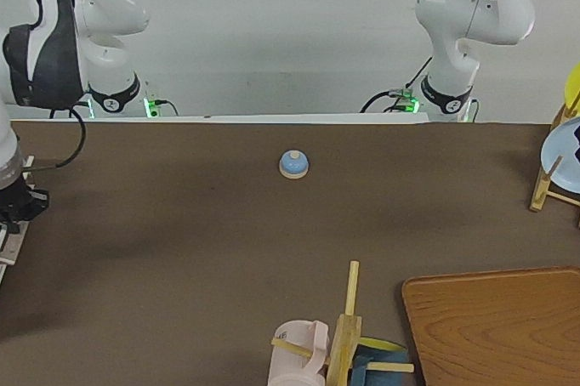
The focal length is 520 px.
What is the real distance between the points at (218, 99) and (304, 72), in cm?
34.0
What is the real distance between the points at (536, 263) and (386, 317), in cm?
32.6
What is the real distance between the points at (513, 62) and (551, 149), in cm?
96.5
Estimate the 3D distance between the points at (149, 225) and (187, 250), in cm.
10.2
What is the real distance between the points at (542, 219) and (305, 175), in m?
0.50
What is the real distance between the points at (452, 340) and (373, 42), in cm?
121.8
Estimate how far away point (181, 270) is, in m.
1.01
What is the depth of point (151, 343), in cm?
92.1
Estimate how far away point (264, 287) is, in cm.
98.9
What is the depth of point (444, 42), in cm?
118.4
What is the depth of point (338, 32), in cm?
176.6
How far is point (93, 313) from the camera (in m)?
0.95
